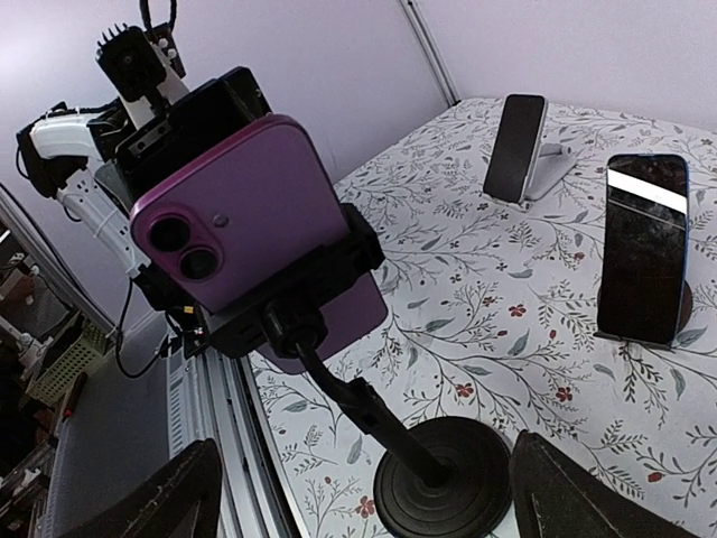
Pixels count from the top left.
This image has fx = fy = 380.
Sideways and up-down adjustment to point the claw at the purple phone at (252, 204)?
A. right by 4 cm, up by 5 cm B. left by 4 cm, down by 5 cm C. right by 4 cm, down by 5 cm D. left by 4 cm, up by 5 cm
D.
Tell me how to nudge the arm so it's aiming right at the black phone stand at (441, 482).
A. right by 6 cm, up by 16 cm B. right by 6 cm, down by 16 cm C. left by 6 cm, down by 16 cm D. left by 6 cm, up by 16 cm
B.
Tool tip moves 10 cm along its heading. Still short of the purple phone at (252, 204) afterwards?
A. No B. Yes
A.
In the direction the fingers point, how far is the black phone stand at (441, 482) ahead of the jaws?
A. 15 cm B. 9 cm C. 24 cm
B.
